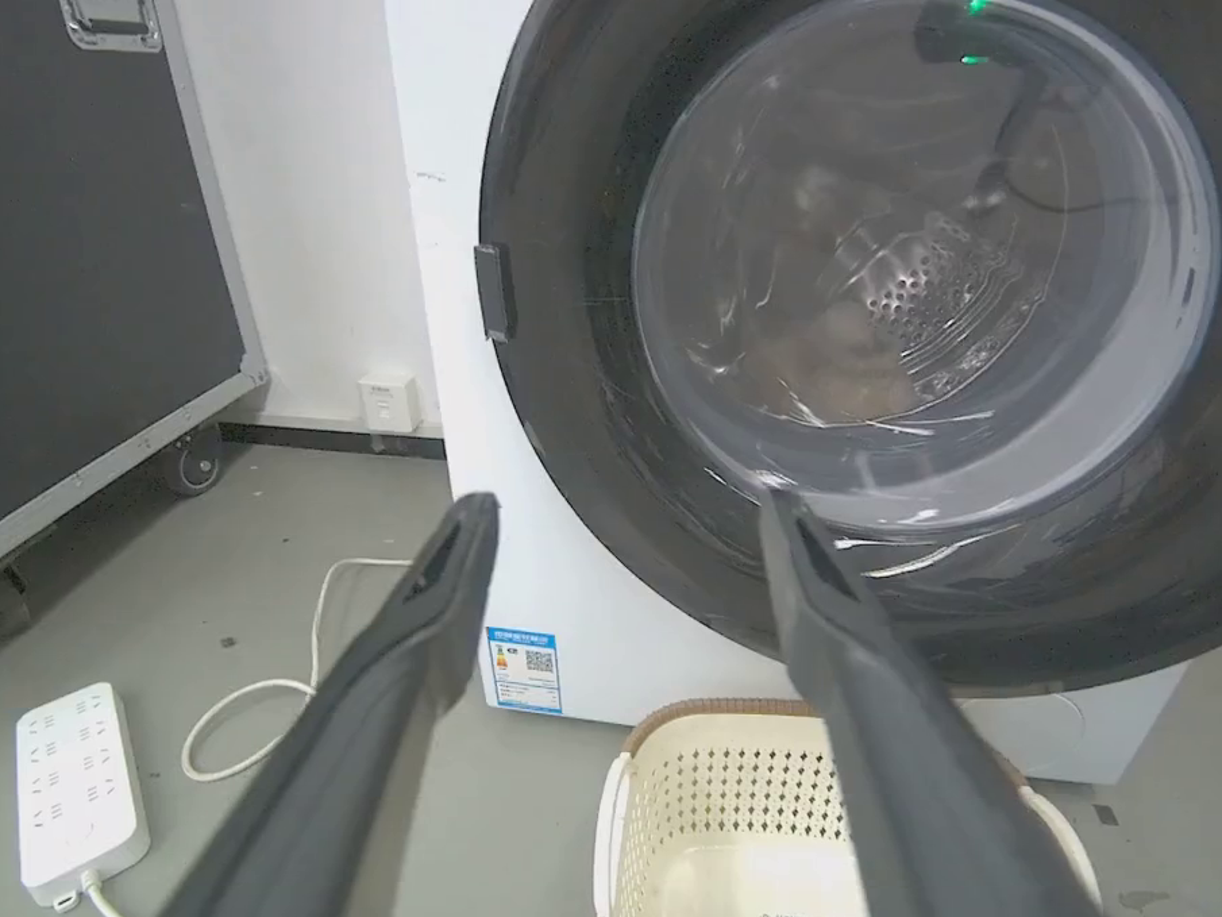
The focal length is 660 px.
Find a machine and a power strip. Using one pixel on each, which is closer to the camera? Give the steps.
Machine: at (1014, 272), depth ≈ 43.2 cm
Power strip: at (78, 798), depth ≈ 60.4 cm
Comparison: 43.2 < 60.4
Closer: machine
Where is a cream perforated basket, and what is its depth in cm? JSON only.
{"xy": [721, 852], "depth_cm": 57.9}
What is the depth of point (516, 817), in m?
0.616
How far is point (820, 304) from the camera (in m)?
0.474
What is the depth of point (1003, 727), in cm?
58.1
